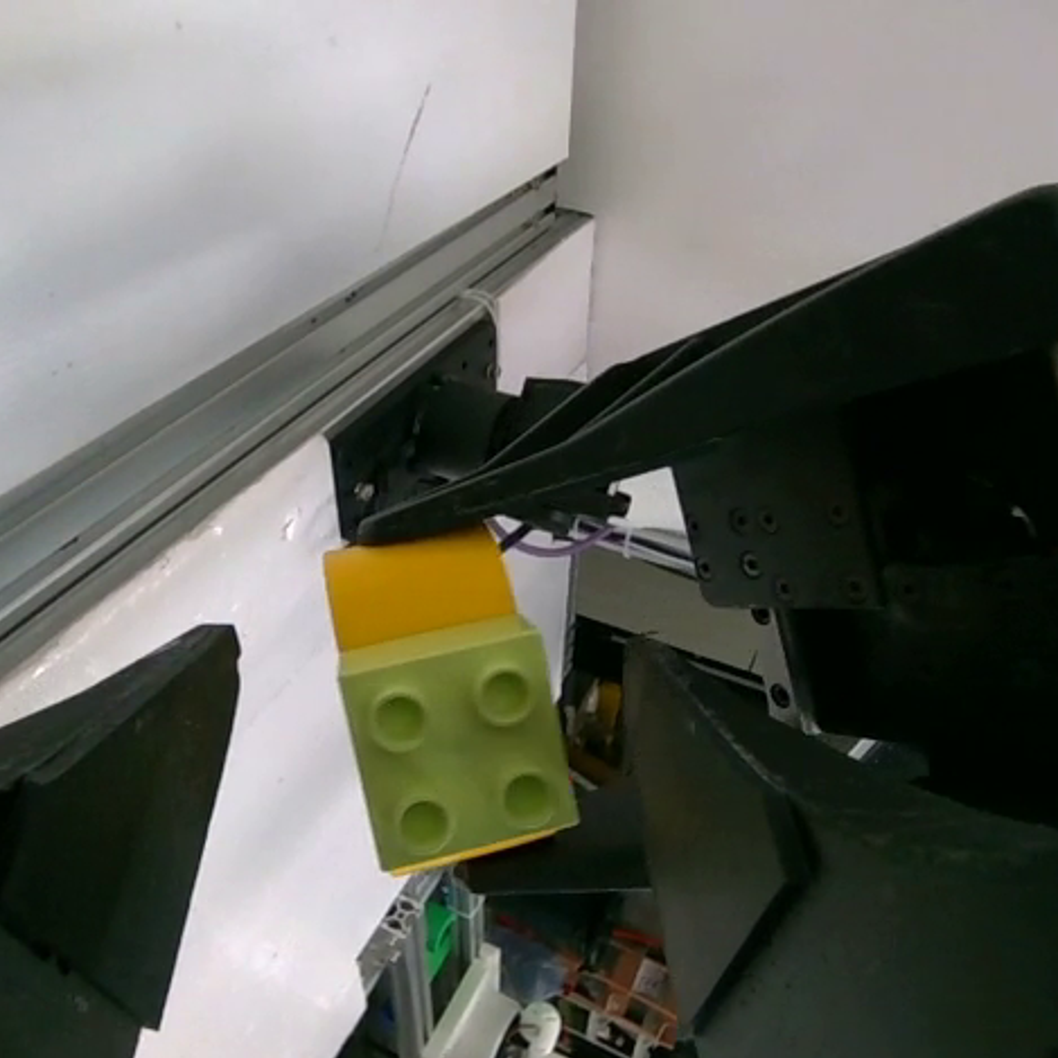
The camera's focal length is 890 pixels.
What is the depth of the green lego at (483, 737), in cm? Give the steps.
Actual size ≈ 3.0 cm
Edge pixels: (360, 764), (556, 722)
Apparent size = sqrt((556 - 360)^2 + (764 - 722)^2) = 200 px
Depth = focal length * actual size / apparent size = 890 * 3.0 / 200 = 13.3 cm
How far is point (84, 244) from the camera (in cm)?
32.8
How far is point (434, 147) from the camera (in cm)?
52.1
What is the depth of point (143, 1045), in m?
0.11
